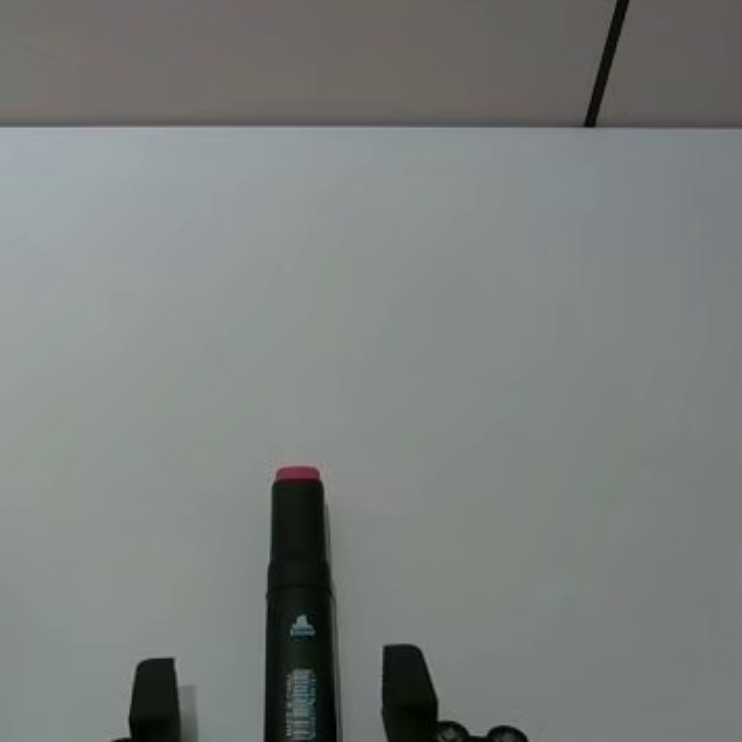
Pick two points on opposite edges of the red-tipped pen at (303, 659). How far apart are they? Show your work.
Actual size ~ 1.5 cm
Edge pixels: (266, 659), (335, 659)
Apparent size = 335 - 266 = 69 px
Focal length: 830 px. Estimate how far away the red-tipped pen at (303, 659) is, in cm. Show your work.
Depth = focal length * actual size / apparent size = 830 * 1.5 / 69 = 18.0 cm
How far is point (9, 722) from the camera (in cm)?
19.3
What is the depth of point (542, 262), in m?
0.28
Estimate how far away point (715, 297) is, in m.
0.26
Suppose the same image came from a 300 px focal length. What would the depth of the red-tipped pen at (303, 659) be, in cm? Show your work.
Depth = focal length * actual size / apparent size = 300 * 1.5 / 69 = 6.5 cm
